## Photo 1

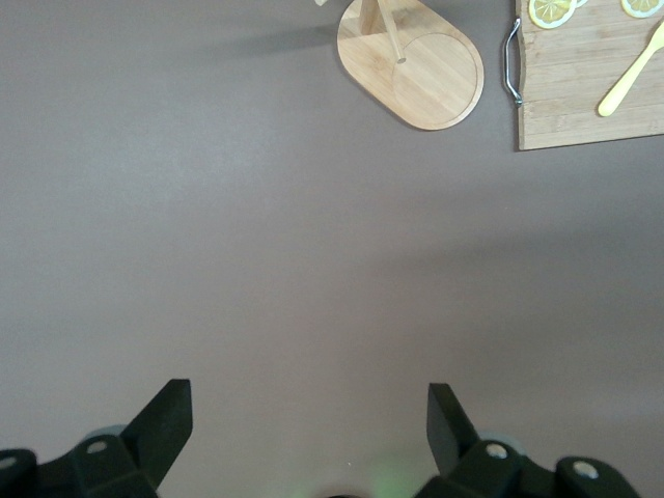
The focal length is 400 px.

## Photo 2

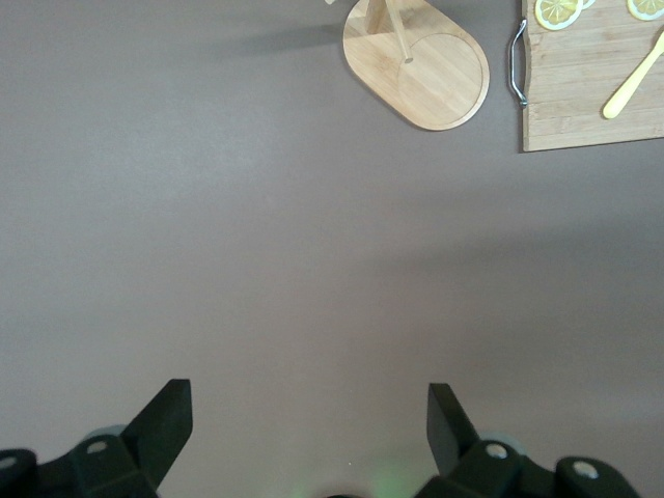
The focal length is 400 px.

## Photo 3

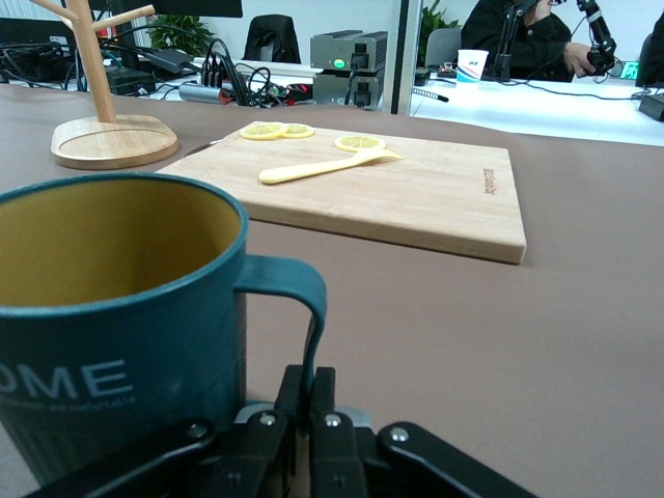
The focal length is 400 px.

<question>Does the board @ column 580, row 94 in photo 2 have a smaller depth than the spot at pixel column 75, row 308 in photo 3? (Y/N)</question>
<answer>N</answer>
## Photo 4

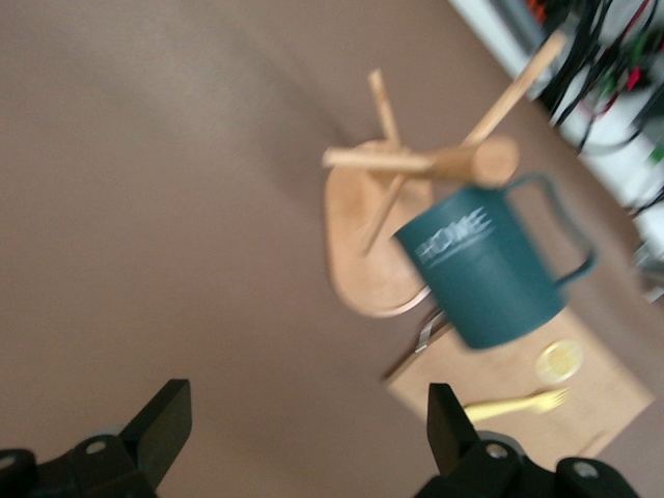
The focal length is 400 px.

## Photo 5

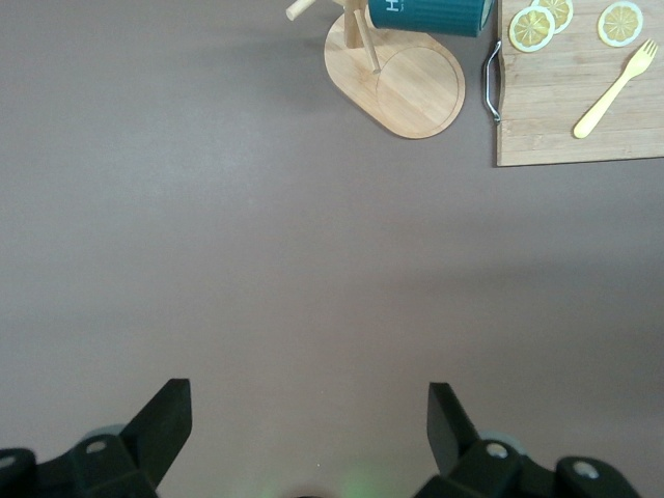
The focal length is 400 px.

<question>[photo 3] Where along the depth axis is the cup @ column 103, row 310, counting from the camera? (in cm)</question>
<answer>7.5 cm</answer>
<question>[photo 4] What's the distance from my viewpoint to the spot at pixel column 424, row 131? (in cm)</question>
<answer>49.8 cm</answer>
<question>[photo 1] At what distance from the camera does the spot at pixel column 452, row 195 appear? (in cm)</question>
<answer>59.8 cm</answer>
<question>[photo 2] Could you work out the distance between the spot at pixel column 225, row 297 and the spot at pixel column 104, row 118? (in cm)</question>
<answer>30.9 cm</answer>
